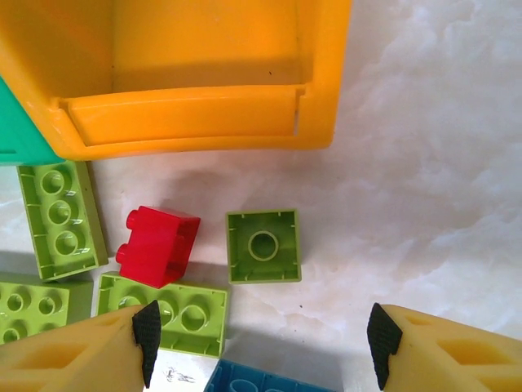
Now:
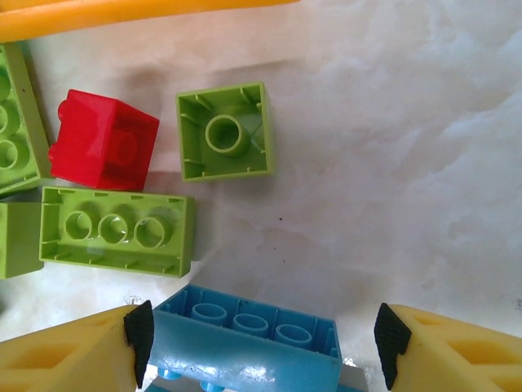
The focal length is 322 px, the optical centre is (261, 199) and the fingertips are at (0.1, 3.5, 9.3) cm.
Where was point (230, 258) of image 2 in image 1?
[257, 337]
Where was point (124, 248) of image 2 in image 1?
[169, 329]
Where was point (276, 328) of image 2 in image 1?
out of view
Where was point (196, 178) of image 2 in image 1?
[240, 281]
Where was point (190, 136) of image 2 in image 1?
[234, 244]
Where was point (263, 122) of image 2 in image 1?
[296, 240]
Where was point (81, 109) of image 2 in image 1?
[149, 222]
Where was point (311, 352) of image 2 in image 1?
out of view
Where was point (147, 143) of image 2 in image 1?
[190, 239]
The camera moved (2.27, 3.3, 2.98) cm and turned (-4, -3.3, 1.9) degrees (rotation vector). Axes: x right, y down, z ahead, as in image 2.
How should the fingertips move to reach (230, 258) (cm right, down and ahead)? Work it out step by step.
In image 1: (257, 337)
Lens distortion: small
Corrected for the turn = (257, 337) rotated by (4, 3.3, -1.9) degrees = (280, 311)
Disparity in y = 311 - 258 = 53 px
Pixels from centre = 311 - 199 = 112 px
Depth = (focal length × move down - pixels from centre × move ahead) / disparity = (322 × 3.3 - 112 × 2.98) / 53 = (1062.6 - 333.76) / 53 = 728.84 / 53 = 13.8 cm
Right of the camera = (x - centre x) × depth / focal length = (230 - 261) × 13.8 / 322 = -1.3 cm
Down from the camera = (y - centre y) × depth / focal length = (258 - 199) × 13.8 / 322 = 2.5 cm
From the fingertips = (right, down, depth) - fingertips = (-1.3, 2.5, 13.8) - (0.1, 3.5, 9.3) = (-1.4, -1.0, 4.5) cm
If I closed now, would that point be between the fingertips? no
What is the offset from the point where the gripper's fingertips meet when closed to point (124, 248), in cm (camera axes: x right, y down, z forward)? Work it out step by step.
In image 1: (169, 329)
Lens distortion: small
Corrected for the turn = (169, 329) rotated by (4, 3.3, -1.9) degrees = (195, 304)
Disparity in x = 195 - 124 = 71 px
Pixels from centre = 195 - 261 = -66 px
Depth = (focal length × move right - pixels from centre × move ahead) / disparity = (322 × 2.27 - (-66) × 2.98) / 71 = (730.94 - (-196.68)) / 71 = 927.62 / 71 = 13.1 cm
Right of the camera = (x - centre x) × depth / focal length = (124 - 261) × 13.1 / 322 = -5.6 cm
Down from the camera = (y - centre y) × depth / focal length = (248 - 199) × 13.1 / 322 = 2.0 cm
From the fingertips = (right, down, depth) - fingertips = (-5.6, 2.0, 13.1) - (0.1, 3.5, 9.3) = (-5.7, -1.5, 3.8) cm
If I closed now, would that point be between the fingertips? no
